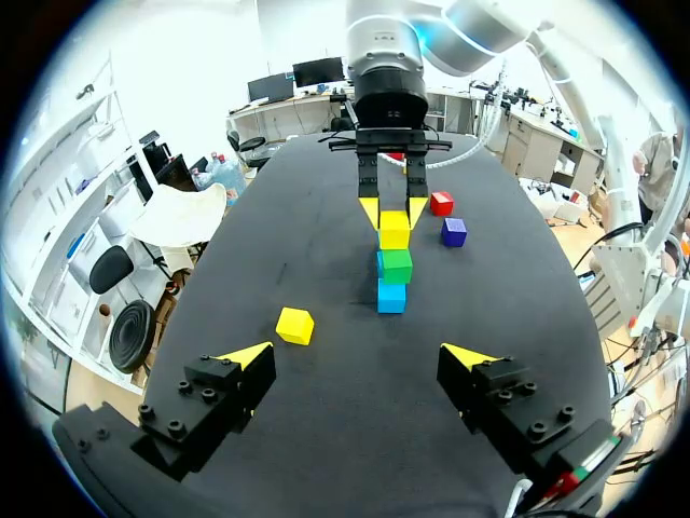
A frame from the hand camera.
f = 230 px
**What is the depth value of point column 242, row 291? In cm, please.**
Roughly 29.9 cm from the viewpoint.

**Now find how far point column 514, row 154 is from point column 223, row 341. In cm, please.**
Approximately 235.5 cm.

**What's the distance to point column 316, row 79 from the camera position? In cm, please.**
I'd say 212.7 cm.

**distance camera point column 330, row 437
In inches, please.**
Estimated at 6.9 in.

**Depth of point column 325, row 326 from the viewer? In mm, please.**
259 mm.

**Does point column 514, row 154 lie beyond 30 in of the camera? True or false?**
true

